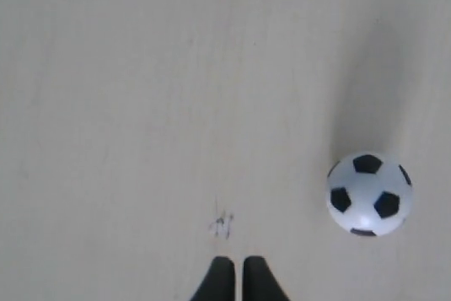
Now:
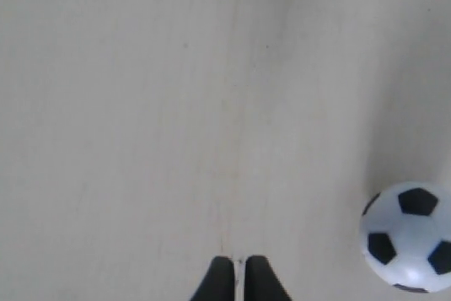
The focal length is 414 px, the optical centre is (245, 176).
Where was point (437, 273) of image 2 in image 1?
[381, 217]
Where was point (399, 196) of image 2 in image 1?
[354, 160]
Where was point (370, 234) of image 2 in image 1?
[332, 190]
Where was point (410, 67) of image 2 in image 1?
[365, 61]
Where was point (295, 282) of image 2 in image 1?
[274, 233]
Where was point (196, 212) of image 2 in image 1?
[195, 176]
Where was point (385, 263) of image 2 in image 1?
[343, 211]
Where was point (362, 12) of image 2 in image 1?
[328, 17]
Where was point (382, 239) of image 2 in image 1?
[341, 193]
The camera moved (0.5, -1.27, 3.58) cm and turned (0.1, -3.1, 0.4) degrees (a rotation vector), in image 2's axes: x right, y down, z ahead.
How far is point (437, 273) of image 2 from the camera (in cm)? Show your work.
Match in image 1: (381, 217)
Lens distortion: small
With the camera's turn undone = (381, 217) rotated by (-0.1, 3.1, -0.4) degrees = (407, 217)
Shift in y = 217 − 273 = -56 px
Pixels from centre = 217 − 176 = 41 px
Depth = (focal length × move down − pixels from centre × move ahead) / shift = (414 × (-1.27) − 41 × 3.58) / (-56) = (-525.78 − 146.78) / (-56) = -672.56 / (-56) = 12.0 cm
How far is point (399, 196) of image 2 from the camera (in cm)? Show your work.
Match in image 1: (354, 160)
Lens distortion: small
With the camera's turn undone = (354, 160) rotated by (-0.1, 3.1, -0.4) degrees = (378, 160)
Shift in y = 160 − 196 = -36 px
Pixels from centre = 160 − 176 = -16 px
Depth = (focal length × move down − pixels from centre × move ahead) / shift = (414 × (-1.27) − (-16) × 3.58) / (-36) = (-525.78 − (-57.28)) / (-36) = -468.5 / (-36) = 13.0 cm
